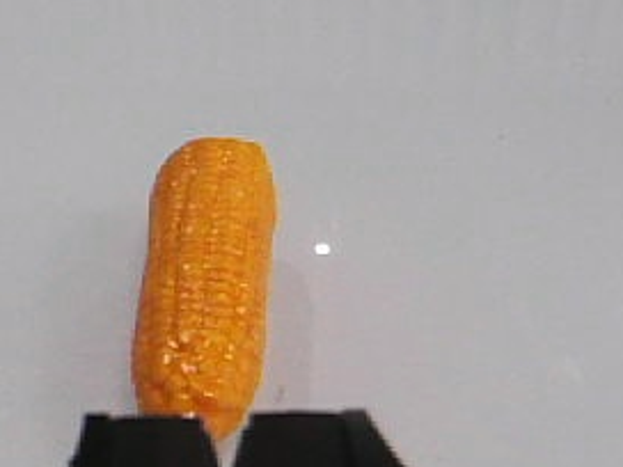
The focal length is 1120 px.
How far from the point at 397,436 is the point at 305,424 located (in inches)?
9.20

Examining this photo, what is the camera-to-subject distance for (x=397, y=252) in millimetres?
419

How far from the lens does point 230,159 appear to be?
0.386m

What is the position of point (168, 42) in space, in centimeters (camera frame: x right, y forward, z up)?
(-7.2, 56.4, 9.7)

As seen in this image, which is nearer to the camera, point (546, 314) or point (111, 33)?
point (546, 314)

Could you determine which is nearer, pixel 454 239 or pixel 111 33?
pixel 454 239

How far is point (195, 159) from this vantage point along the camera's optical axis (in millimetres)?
385

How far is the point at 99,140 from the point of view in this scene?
1.581ft

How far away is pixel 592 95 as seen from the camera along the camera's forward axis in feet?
1.723

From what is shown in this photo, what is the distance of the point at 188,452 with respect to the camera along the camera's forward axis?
106 millimetres

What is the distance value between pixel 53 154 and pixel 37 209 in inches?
1.67

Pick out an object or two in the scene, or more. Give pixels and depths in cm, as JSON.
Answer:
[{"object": "glossy orange corn cob", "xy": [211, 268], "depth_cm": 34.0}]

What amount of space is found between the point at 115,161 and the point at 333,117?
100mm

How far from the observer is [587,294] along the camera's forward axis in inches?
15.82

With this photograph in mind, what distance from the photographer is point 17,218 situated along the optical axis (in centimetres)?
43.0

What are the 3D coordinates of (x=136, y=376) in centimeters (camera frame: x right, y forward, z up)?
(-5.0, 32.3, -4.1)

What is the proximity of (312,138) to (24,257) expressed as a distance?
0.461 ft
